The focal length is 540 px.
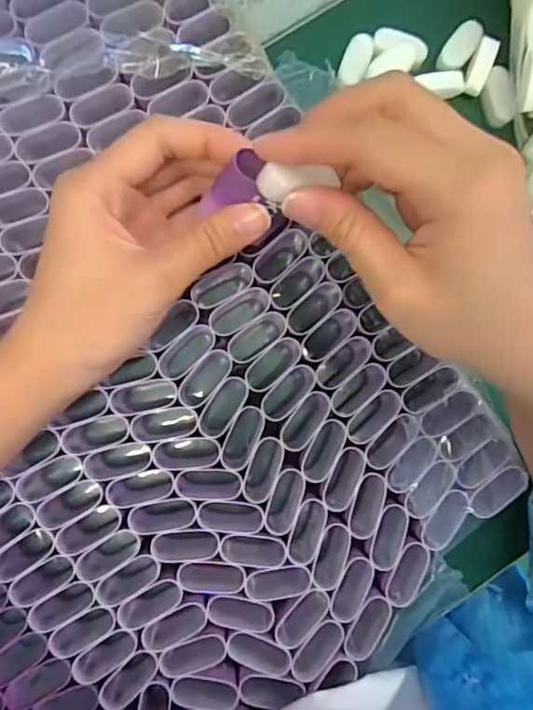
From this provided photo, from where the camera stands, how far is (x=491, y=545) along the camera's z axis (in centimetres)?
32.8

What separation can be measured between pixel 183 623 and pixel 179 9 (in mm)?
330

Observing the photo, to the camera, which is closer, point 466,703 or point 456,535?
point 466,703

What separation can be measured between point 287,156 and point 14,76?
6.66 inches

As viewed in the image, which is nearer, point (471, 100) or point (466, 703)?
point (466, 703)

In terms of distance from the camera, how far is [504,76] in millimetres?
323

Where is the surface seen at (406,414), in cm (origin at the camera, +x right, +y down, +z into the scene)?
(7.4, 3.1, 28.5)

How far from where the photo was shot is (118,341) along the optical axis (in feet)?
0.701

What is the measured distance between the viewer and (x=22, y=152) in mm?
280

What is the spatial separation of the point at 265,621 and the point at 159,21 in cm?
31.9

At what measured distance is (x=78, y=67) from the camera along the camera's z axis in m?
0.271

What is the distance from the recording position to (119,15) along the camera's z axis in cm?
28.2

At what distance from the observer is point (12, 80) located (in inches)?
10.76

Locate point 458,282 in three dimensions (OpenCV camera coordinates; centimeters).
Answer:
(6.5, -2.4, 18.1)

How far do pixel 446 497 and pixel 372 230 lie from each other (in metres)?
0.160

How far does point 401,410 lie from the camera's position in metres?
0.286

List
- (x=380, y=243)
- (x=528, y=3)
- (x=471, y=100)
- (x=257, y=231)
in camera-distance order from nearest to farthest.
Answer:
(x=380, y=243) < (x=257, y=231) < (x=528, y=3) < (x=471, y=100)

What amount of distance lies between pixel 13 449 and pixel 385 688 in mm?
222

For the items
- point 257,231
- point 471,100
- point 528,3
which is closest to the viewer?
point 257,231

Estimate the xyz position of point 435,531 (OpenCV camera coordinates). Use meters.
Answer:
(0.089, 0.093, 0.284)

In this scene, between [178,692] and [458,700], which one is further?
[178,692]

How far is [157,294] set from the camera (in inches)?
8.34

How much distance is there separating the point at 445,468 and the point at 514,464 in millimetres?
37
